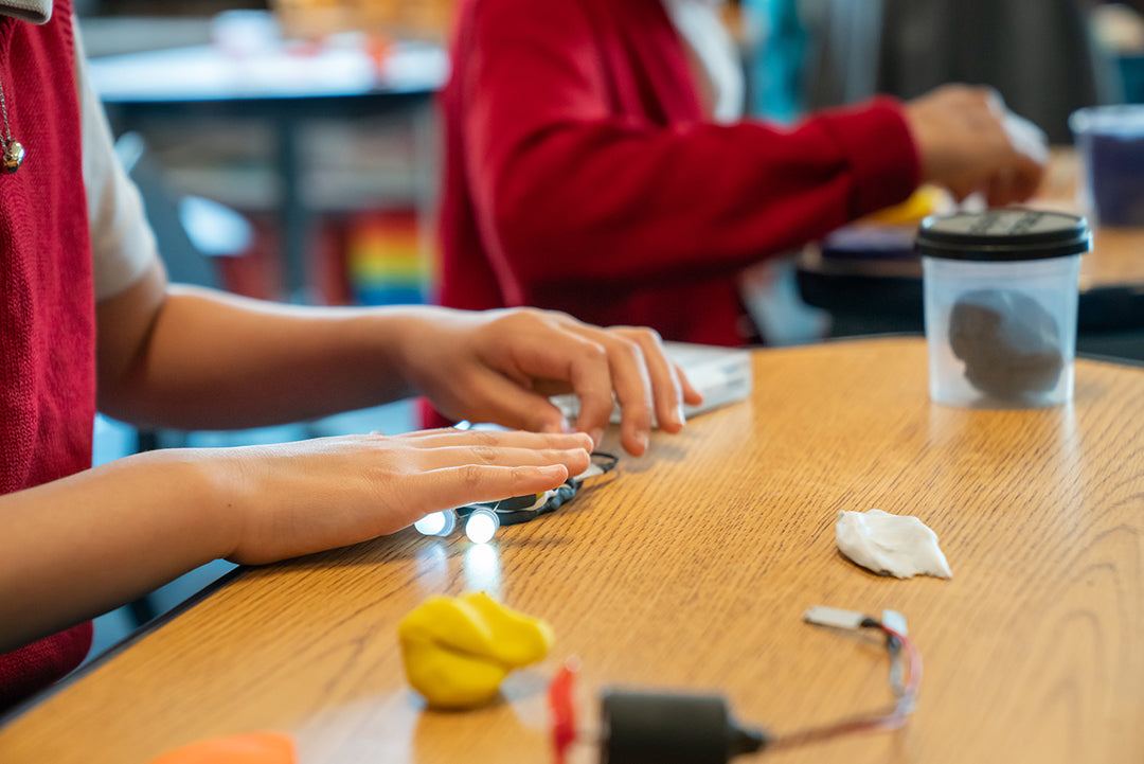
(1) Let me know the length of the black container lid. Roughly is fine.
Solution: 77 mm.
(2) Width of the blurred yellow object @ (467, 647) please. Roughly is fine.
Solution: 48 mm.
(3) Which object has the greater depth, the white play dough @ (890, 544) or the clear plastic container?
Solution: The clear plastic container.
